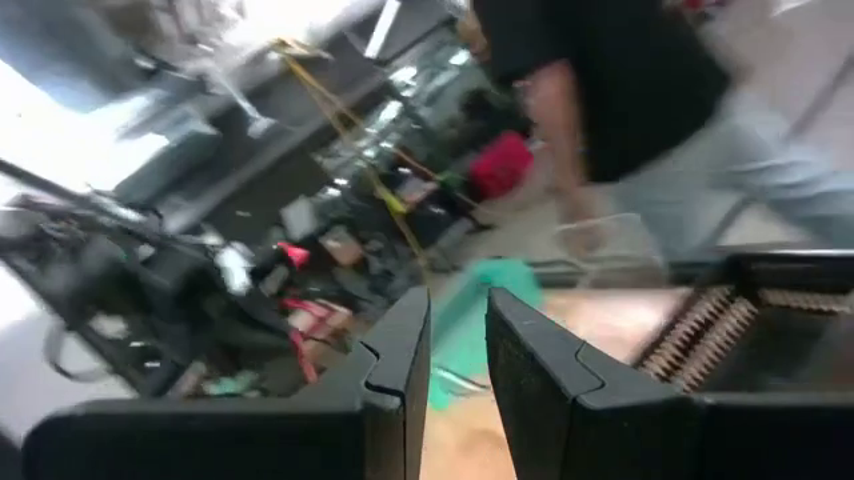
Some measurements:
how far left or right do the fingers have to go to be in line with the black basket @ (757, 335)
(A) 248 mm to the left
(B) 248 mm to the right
(B) 248 mm to the right
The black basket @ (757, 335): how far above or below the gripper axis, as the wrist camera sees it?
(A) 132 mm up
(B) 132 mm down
(B) 132 mm down
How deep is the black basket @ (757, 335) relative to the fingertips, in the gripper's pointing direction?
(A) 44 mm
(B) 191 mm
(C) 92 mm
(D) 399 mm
(B) 191 mm
